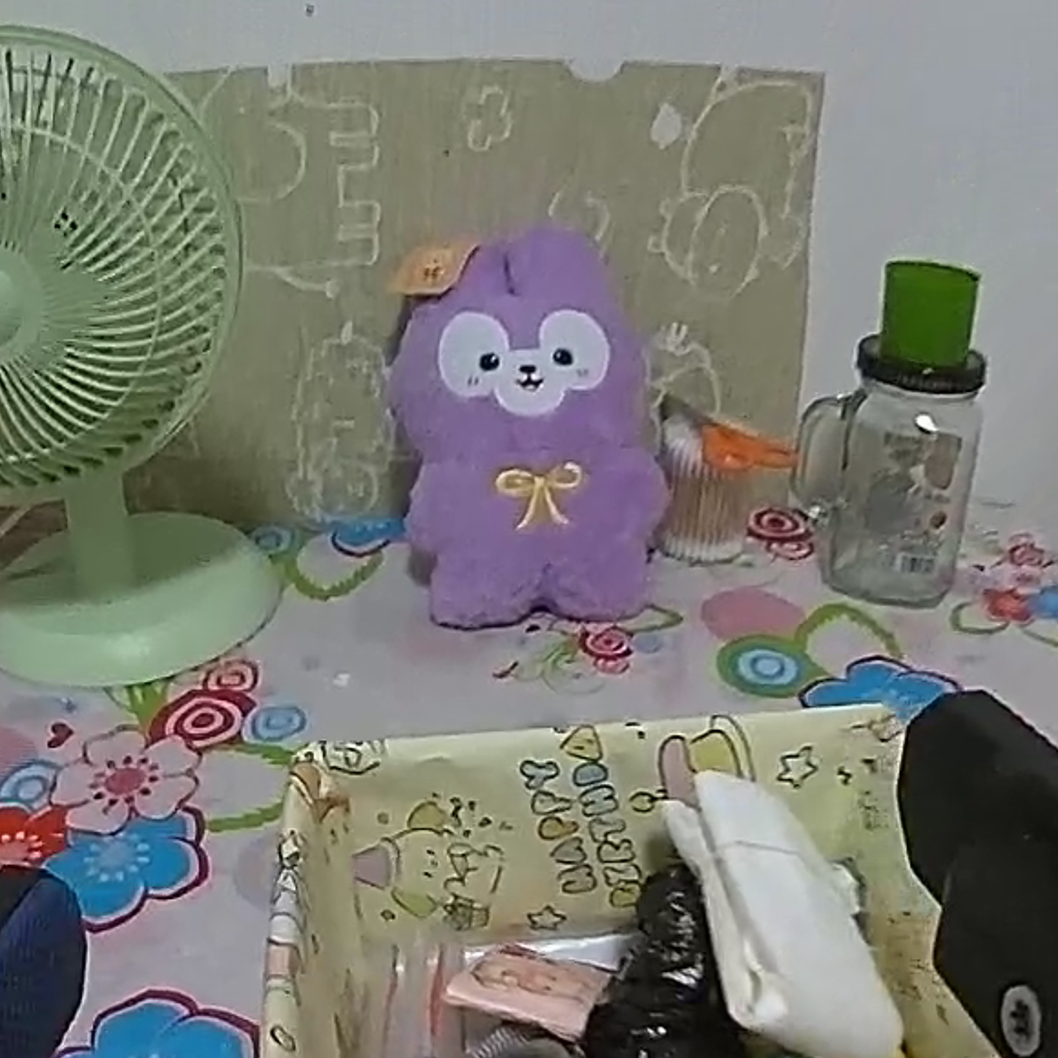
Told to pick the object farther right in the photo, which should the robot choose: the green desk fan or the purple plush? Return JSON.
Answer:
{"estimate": "the purple plush"}
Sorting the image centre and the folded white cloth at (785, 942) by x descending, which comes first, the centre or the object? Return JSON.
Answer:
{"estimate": "the object"}
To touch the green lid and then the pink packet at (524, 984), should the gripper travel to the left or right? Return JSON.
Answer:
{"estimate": "left"}
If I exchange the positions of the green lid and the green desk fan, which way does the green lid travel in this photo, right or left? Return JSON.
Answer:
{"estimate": "left"}
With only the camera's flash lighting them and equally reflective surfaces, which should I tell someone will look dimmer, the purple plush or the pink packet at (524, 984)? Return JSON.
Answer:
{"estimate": "the purple plush"}
